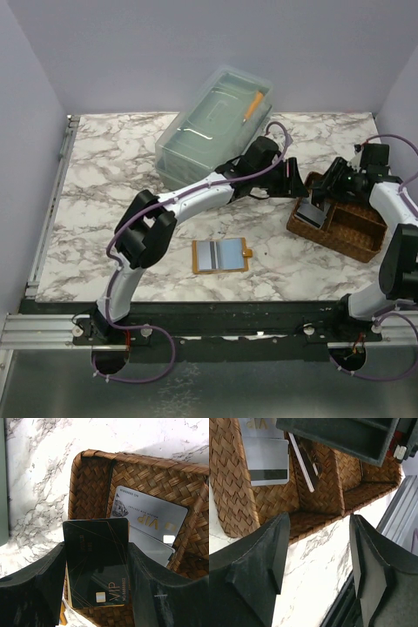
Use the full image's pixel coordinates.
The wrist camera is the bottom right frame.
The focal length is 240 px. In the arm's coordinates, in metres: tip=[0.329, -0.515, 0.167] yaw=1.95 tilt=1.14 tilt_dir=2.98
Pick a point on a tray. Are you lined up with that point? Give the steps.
Tray: pixel (214, 445)
Where the gripper would land if it went straight down: (261, 513)
Gap right in the image: about -0.023 m
Gap up in the image: about 0.060 m
Image right, in the arm's axes = (cos(yaw), sin(yaw)) = (cos(1.95), sin(1.95)) = (-0.370, 0.929)
Image up, in the arm's axes = (-sin(yaw), cos(yaw)) = (-0.929, -0.370)
Move = gap right * image right + gap up * image up = -0.023 * (-0.370, 0.929) + 0.060 * (-0.929, -0.370) = (-0.047, -0.044) m
Goal = tip + move = (0.329, -0.515) + (-0.047, -0.044) = (0.282, -0.559) m
Length of the move = sqrt((-0.047)^2 + (-0.044)^2) = 0.064 m
Lined up (within 0.02 m)? 0.064 >= 0.02, so no
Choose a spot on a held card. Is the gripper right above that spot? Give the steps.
Held card: pixel (295, 439)
Where the gripper would land if it went straight down: (261, 513)
Gap right in the image: about 0.006 m
Gap up in the image: about 0.058 m
Image right, in the arm's axes = (cos(yaw), sin(yaw)) = (cos(1.95), sin(1.95)) = (-0.370, 0.929)
Image up, in the arm's axes = (-sin(yaw), cos(yaw)) = (-0.929, -0.370)
Move = gap right * image right + gap up * image up = 0.006 * (-0.370, 0.929) + 0.058 * (-0.929, -0.370) = (-0.056, -0.016) m
Goal = tip + move = (0.329, -0.515) + (-0.056, -0.016) = (0.273, -0.531) m
Length of the move = sqrt((-0.056)^2 + (-0.016)^2) = 0.058 m
Lined up (within 0.02 m)? 0.058 >= 0.02, so no
